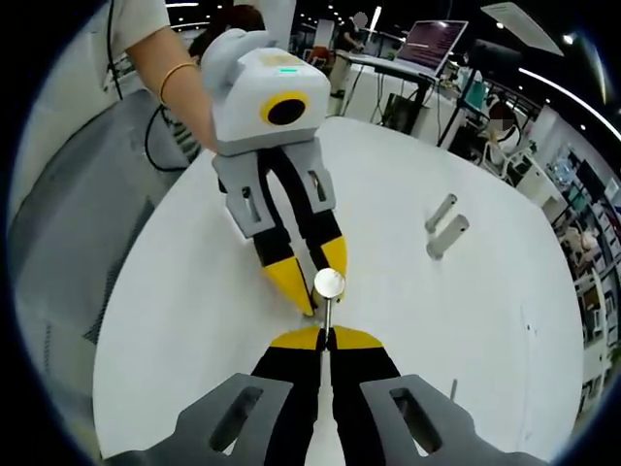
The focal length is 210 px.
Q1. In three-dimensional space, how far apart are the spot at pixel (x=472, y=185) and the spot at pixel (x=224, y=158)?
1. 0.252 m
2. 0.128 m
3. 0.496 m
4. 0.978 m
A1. 3. 0.496 m

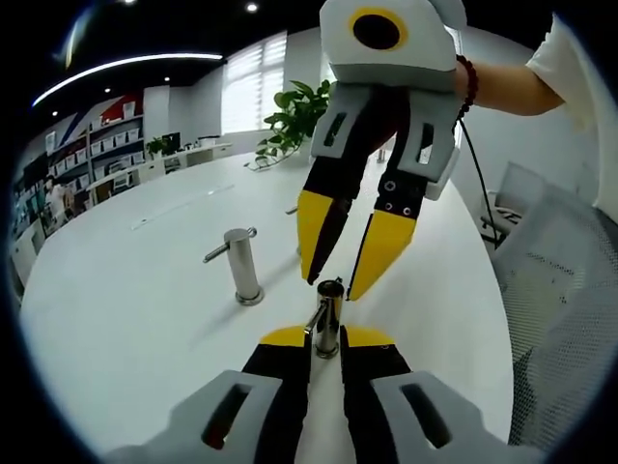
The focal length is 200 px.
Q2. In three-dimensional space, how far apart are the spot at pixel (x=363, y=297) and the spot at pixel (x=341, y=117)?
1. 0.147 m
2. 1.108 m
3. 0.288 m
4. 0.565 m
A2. 1. 0.147 m

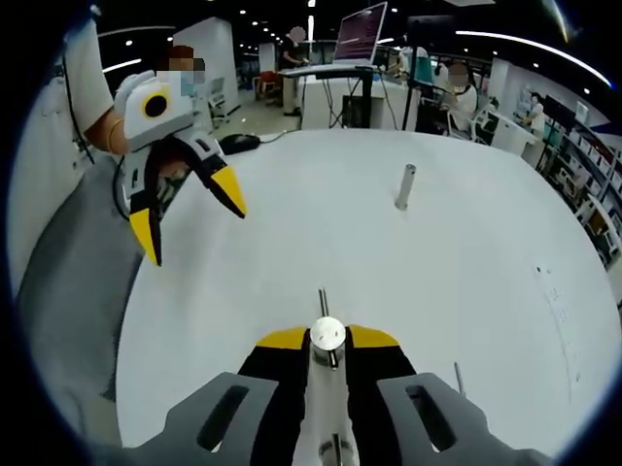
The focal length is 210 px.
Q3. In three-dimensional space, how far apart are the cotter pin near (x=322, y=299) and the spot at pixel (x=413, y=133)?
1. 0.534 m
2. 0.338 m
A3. 1. 0.534 m

